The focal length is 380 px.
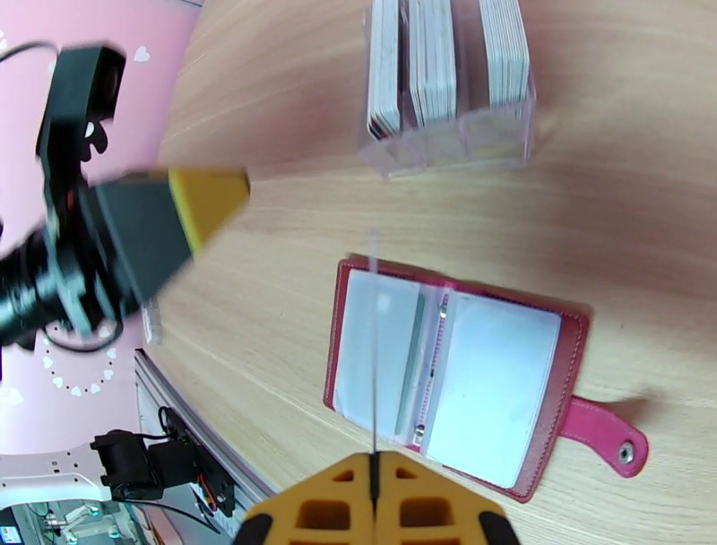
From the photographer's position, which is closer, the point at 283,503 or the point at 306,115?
the point at 283,503

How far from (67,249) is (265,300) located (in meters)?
0.200

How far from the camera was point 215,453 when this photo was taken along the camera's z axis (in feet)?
1.293

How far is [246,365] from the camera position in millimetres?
333

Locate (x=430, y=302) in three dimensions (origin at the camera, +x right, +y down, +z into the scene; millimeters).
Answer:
(32, 11, 201)

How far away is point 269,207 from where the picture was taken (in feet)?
1.014

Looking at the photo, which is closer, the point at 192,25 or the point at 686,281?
the point at 686,281

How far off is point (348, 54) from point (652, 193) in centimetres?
23.4

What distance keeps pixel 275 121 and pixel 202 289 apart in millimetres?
204

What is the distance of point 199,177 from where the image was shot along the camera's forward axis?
138mm

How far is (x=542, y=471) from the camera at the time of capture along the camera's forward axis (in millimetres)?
159

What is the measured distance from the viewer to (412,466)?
0.260 ft

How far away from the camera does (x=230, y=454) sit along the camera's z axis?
1.211 ft

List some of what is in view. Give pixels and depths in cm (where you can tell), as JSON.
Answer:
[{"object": "clear plastic rack", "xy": [430, 147]}, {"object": "card holder", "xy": [547, 412], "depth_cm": 16.0}]

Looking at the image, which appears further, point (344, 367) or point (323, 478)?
point (344, 367)

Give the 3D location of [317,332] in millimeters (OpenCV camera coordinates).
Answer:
(-38, 36, 270)

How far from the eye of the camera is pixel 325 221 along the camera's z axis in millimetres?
264

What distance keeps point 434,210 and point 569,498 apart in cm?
17.9
